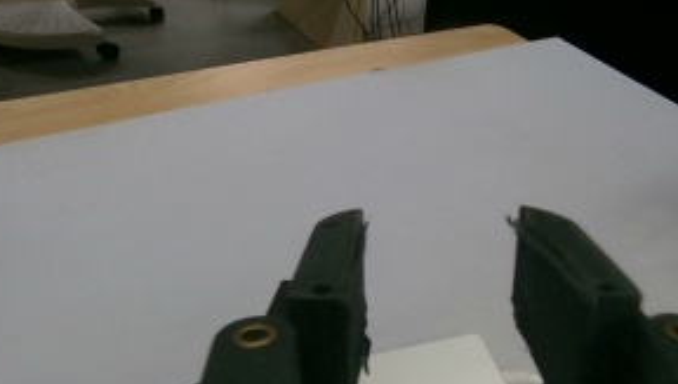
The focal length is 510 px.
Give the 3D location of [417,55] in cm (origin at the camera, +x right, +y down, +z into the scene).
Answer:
(9.1, -15.6, 59.1)

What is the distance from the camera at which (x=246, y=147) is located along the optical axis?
40.1cm

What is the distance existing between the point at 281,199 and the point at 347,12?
4.797ft

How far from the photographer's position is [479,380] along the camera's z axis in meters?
0.228

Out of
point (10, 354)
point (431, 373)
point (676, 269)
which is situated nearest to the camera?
point (431, 373)

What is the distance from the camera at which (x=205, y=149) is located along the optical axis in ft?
1.297

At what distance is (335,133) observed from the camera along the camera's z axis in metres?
0.426

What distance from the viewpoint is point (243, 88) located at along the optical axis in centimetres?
50.0

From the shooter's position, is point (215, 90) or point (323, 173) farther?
point (215, 90)

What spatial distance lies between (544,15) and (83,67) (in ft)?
4.440

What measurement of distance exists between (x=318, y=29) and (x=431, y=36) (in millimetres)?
1285

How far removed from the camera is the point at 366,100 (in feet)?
1.547

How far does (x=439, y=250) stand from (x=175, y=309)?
0.161 metres

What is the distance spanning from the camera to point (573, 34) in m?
1.112

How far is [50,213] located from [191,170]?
9.0cm

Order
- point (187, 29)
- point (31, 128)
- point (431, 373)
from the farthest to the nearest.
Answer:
point (187, 29) → point (31, 128) → point (431, 373)

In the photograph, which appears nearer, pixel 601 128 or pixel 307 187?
pixel 307 187

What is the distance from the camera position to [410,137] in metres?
0.428

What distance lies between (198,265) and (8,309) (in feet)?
0.311

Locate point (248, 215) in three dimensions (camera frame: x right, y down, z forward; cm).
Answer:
(-5.8, 1.6, 34.2)

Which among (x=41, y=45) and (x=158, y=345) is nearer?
(x=158, y=345)

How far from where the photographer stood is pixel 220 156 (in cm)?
39.0

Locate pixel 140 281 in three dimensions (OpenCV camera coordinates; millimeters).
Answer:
(-110, 50, 294)
